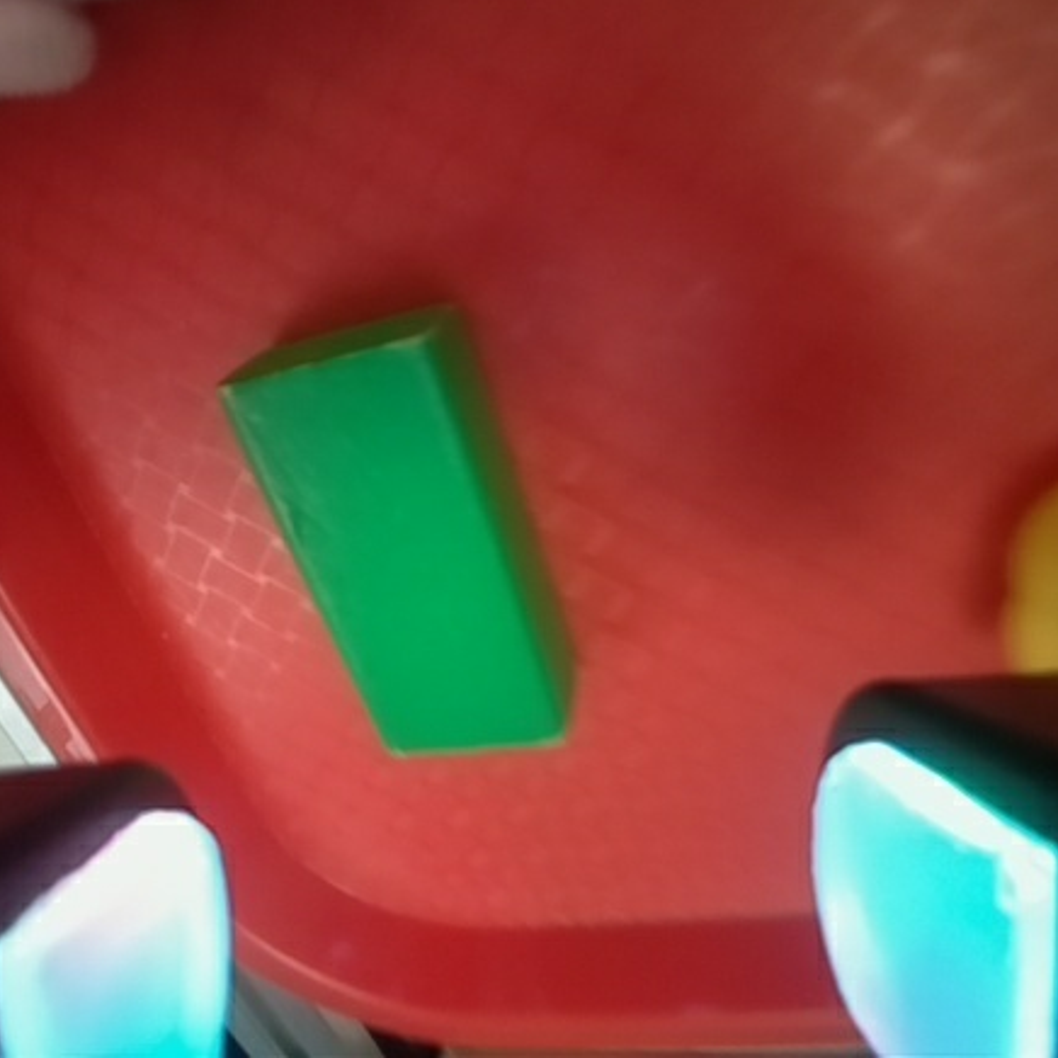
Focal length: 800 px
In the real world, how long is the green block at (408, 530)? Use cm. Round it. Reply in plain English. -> The object referred to as the green block at (408, 530) is roughly 6 centimeters long.
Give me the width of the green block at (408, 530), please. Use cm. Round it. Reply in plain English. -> For the green block at (408, 530), the width is 3 centimeters.
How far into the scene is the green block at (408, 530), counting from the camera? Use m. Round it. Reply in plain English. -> Measured from the camera, the green block at (408, 530) is 0.10 meters away.
